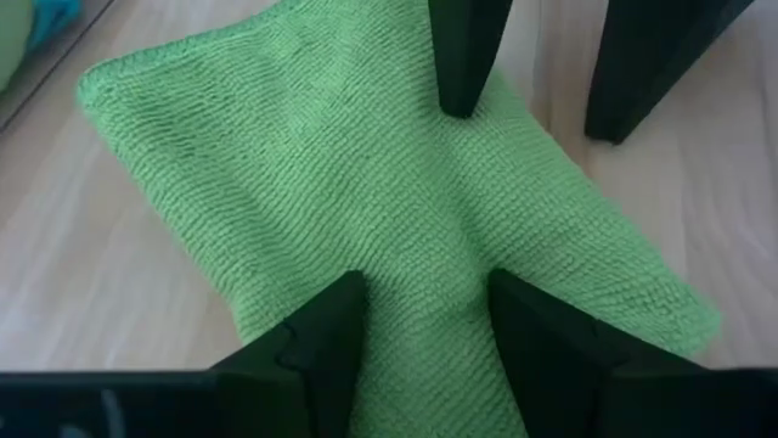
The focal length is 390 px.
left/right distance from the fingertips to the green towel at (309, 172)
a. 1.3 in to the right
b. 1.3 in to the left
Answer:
b
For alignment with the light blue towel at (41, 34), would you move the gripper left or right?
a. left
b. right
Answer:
a
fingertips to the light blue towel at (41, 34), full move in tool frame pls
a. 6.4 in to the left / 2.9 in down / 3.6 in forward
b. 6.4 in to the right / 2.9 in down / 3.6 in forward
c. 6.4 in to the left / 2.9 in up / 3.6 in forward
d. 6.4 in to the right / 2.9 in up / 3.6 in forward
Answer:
c
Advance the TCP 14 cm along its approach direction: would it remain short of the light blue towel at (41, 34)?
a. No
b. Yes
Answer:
a
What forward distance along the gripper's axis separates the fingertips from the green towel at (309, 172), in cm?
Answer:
1.6 cm.
